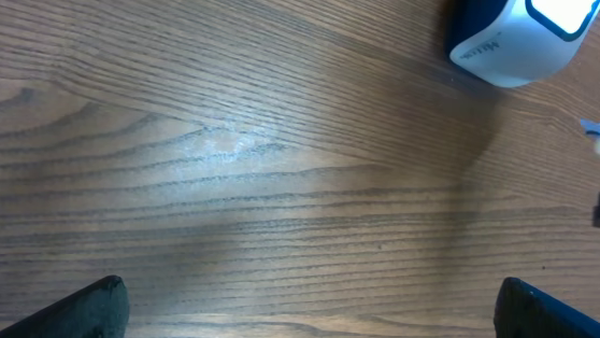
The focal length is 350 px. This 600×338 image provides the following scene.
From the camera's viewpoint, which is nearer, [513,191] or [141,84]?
[141,84]

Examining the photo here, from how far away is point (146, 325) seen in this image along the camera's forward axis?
0.214 metres

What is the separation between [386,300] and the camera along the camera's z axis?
11.14 inches

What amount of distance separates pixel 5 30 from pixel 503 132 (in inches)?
15.24

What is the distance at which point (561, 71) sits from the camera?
1.222 feet

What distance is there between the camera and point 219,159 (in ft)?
0.757

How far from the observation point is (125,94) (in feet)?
0.686

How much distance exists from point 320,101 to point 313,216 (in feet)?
0.279

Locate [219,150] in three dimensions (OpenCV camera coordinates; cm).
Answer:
(-5.2, -1.2, 23.1)

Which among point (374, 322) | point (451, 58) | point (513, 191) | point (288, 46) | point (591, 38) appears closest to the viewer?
point (288, 46)

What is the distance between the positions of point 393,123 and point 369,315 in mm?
157

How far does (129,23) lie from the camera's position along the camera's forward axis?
21.0 cm

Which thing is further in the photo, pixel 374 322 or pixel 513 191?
pixel 513 191

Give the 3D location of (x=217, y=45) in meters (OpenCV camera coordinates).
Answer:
(-0.054, -0.080, 0.230)

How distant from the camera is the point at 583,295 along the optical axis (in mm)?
391

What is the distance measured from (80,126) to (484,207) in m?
0.331

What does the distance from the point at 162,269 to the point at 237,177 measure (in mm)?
74

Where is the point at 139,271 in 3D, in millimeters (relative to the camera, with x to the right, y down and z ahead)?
(-97, 62, 212)

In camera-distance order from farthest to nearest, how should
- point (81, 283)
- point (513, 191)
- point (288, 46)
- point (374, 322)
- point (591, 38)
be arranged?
point (591, 38)
point (513, 191)
point (374, 322)
point (288, 46)
point (81, 283)

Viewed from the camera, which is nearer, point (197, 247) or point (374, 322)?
point (197, 247)

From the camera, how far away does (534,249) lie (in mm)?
356

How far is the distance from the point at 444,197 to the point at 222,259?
19.8 cm

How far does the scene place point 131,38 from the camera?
0.210 meters
